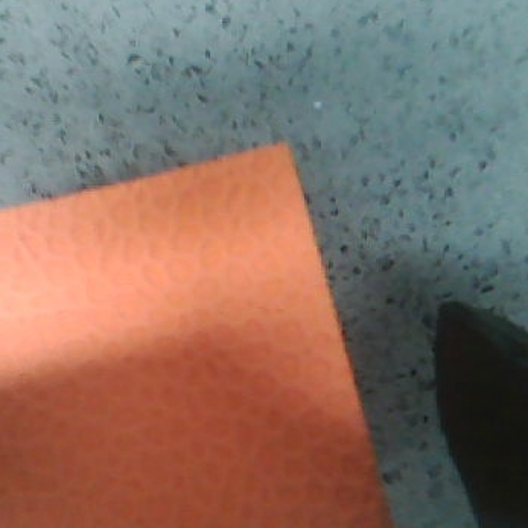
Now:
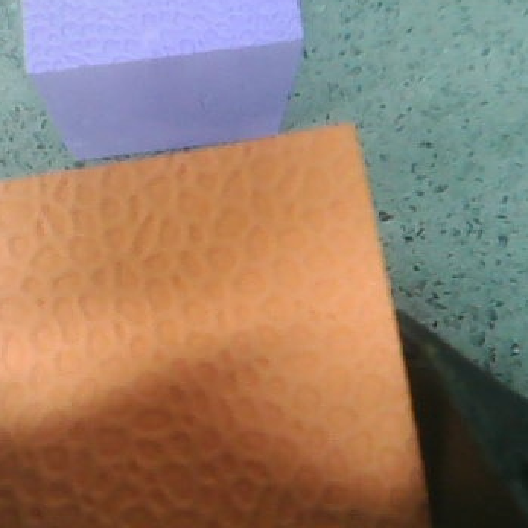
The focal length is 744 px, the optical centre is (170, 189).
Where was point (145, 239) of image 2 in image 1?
moved
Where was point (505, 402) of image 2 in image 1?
on the gripper
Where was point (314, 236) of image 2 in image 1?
moved
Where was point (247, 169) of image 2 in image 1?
moved
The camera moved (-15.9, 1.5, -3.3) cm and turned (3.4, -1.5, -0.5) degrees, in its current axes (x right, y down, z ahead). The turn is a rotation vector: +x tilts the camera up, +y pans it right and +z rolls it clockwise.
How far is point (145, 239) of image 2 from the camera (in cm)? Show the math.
Match in image 1: it moved, so can't triangulate
Estimated depth ≈ 9.3 cm
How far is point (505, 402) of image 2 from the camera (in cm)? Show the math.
Match in image 1: it moves with the camera, so can't triangulate
Estimated depth ≈ 8.5 cm
